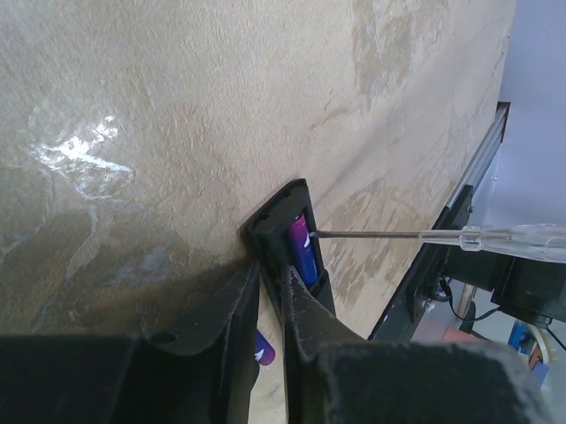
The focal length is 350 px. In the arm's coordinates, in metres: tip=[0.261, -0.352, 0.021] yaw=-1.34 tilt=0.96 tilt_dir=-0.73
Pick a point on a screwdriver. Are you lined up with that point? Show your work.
Screwdriver: at (537, 242)
Going straight down, the gripper lands at: (268, 271)
Gap right in the image ≈ 0.041 m
Gap up in the image ≈ 0.025 m
Image right, in the arm's axes = (cos(yaw), sin(yaw)) = (cos(-1.34), sin(-1.34)) = (0.229, -0.973)
Image up, in the arm's axes = (-sin(yaw), cos(yaw)) = (0.973, 0.229)
Move = gap right × image right + gap up × image up = 0.041 × (0.229, -0.973) + 0.025 × (0.973, 0.229) = (0.034, -0.034) m
New position = tip + move = (0.261, -0.352) + (0.034, -0.034) = (0.295, -0.386) m
Distance to move = √(0.034² + (-0.034)²) = 0.048 m
Lined up (within 0.02 m)? 0.048 ≥ 0.02, so no
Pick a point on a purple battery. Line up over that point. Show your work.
Purple battery: at (305, 265)
Going straight down, the gripper lands at: (268, 271)
Gap right in the image ≈ 0.023 m
Gap up in the image ≈ -0.005 m
Image right, in the arm's axes = (cos(yaw), sin(yaw)) = (cos(-1.34), sin(-1.34)) = (0.229, -0.973)
Image up, in the arm's axes = (-sin(yaw), cos(yaw)) = (0.973, 0.229)
Move = gap right × image right + gap up × image up = 0.023 × (0.229, -0.973) + (-0.005) × (0.973, 0.229) = (0.000, -0.024) m
New position = tip + move = (0.261, -0.352) + (0.000, -0.024) = (0.261, -0.376) m
Distance to move = √(0.000² + (-0.024)²) = 0.024 m
Lined up to begin with (within 0.02 m)? 0.024 ≥ 0.02, so no
